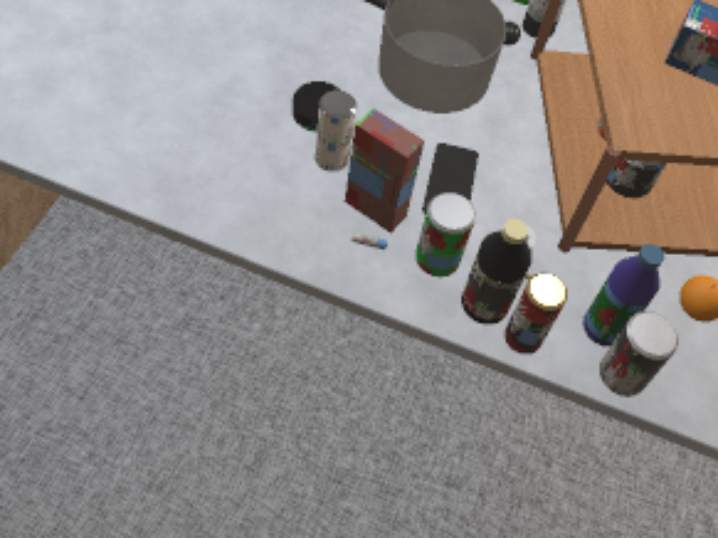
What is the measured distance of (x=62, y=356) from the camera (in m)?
2.11

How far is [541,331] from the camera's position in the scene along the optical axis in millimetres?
1152

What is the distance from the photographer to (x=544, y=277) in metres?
1.12

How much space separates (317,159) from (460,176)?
222mm

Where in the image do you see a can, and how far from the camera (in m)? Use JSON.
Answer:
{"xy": [637, 354], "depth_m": 1.100}

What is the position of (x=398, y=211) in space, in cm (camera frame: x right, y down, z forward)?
(5.7, -8.3, 125.4)

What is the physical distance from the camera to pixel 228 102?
1395mm

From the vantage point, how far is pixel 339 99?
124.3cm

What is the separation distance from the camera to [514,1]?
1586 mm

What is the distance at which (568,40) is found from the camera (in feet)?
5.07

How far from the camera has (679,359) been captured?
1231 mm

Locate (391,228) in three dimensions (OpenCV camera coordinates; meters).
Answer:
(0.047, -0.060, 1.283)

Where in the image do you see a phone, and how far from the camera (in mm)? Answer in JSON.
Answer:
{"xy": [452, 171], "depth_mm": 1354}
